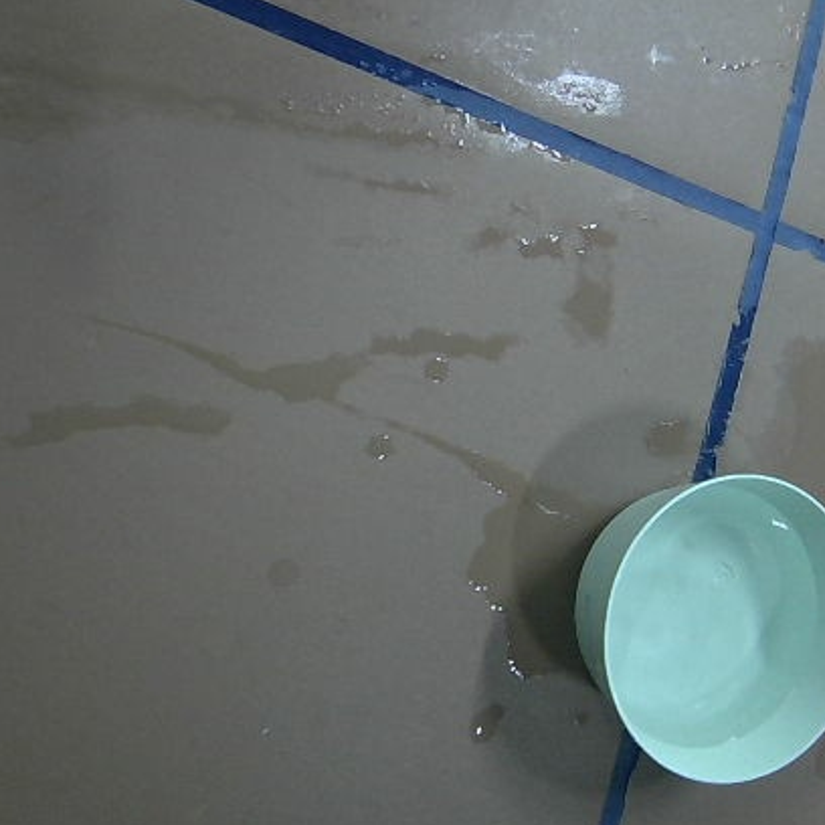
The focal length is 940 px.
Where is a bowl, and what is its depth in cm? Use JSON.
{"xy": [718, 587], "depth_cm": 40.2}
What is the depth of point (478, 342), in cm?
37.6
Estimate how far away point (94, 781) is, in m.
0.33
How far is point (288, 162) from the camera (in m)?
0.35
